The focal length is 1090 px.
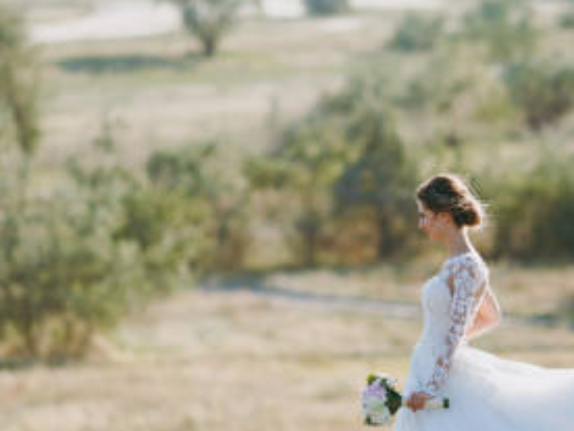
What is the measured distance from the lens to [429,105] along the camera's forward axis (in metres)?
58.3

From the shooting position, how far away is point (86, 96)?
70.1m

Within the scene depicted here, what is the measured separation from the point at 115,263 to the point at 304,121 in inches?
878

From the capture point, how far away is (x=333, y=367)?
2765cm

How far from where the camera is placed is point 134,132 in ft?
186

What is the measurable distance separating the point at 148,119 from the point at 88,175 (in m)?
22.4

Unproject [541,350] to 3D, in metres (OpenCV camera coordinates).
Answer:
(6.47, 3.43, 27.29)

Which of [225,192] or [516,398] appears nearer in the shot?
[516,398]

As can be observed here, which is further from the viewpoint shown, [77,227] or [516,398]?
[77,227]

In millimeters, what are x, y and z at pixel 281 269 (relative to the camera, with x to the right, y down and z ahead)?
(-200, 2223, 44842)

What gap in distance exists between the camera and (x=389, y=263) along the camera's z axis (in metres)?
44.8

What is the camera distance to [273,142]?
51634mm

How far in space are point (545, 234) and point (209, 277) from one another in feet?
45.6

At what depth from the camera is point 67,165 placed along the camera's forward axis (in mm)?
42202

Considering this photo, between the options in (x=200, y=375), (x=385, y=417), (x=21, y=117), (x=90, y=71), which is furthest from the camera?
(x=90, y=71)

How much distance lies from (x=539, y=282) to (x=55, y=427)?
70.6ft

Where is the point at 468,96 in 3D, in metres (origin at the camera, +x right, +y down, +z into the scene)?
(10.70, -6.97, 63.30)

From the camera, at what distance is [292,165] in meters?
46.9

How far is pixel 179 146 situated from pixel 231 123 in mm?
12029

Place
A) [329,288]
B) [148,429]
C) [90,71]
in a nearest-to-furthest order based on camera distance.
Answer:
[148,429] < [329,288] < [90,71]

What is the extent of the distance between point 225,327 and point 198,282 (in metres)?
9.71

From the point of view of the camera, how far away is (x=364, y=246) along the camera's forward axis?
46.9 m

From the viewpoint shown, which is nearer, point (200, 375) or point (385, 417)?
point (385, 417)
